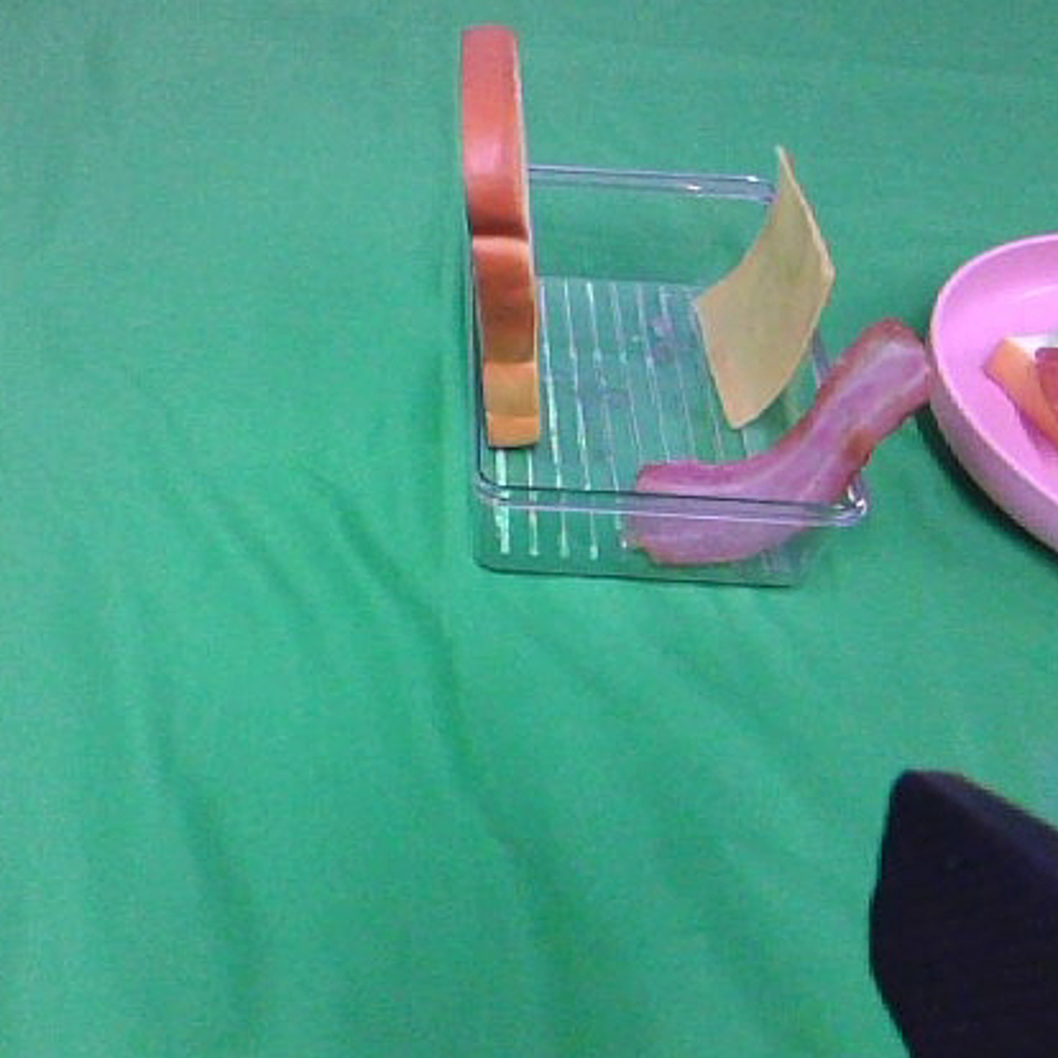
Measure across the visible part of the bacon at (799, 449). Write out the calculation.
Actual span ≈ 11.2 cm
Opposite edges: (641, 549), (932, 367)
Span in pixels = √((932 − 641)² + (549 − 367)²) = 343 px
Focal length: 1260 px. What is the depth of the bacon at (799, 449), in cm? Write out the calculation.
Depth = focal length × actual span ÷ span in pixels = 1260 × 11.2 ÷ 343 = 41.1 cm
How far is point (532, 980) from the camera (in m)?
0.366
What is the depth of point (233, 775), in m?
0.404
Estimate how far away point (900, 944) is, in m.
0.117
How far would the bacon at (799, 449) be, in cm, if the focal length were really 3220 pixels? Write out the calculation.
Depth = focal length × actual span ÷ span in pixels = 3220 × 11.2 ÷ 343 = 105.1 cm
